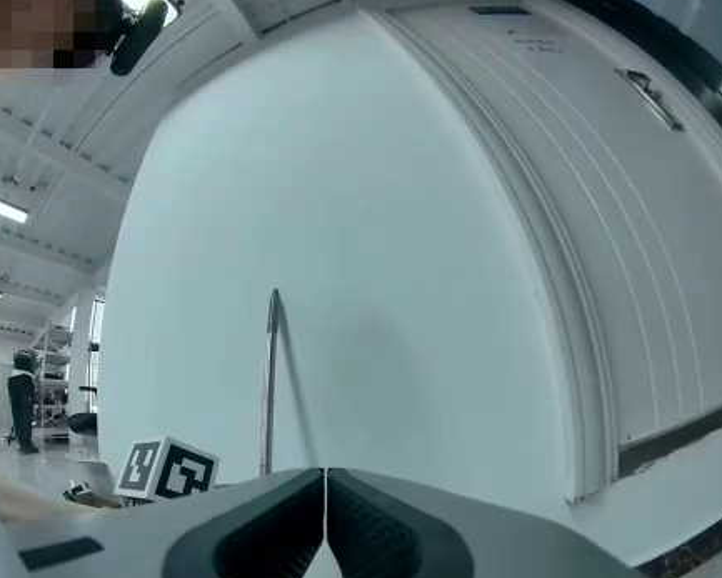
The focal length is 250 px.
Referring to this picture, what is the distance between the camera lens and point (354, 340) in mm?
439

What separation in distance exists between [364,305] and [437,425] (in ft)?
0.793

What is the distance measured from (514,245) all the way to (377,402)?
374 mm

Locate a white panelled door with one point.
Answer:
[632, 242]

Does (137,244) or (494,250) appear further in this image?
(137,244)

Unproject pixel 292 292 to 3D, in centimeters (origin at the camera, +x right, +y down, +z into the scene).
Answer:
(-13.8, 0.5, 49.9)

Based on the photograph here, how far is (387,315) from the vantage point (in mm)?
443

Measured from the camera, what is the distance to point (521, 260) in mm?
427

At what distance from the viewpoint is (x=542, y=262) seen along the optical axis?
40.4cm

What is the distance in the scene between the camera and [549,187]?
1.553ft

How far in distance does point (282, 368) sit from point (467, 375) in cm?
33.5

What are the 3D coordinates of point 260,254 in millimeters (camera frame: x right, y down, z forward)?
(-225, -85, 550)

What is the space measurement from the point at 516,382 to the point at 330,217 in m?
0.468

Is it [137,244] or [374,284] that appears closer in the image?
[374,284]

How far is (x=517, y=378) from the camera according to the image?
0.363 meters

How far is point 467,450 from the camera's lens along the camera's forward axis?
34.0cm

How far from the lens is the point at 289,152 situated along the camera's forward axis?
0.644m

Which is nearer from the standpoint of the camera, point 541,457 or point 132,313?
point 541,457
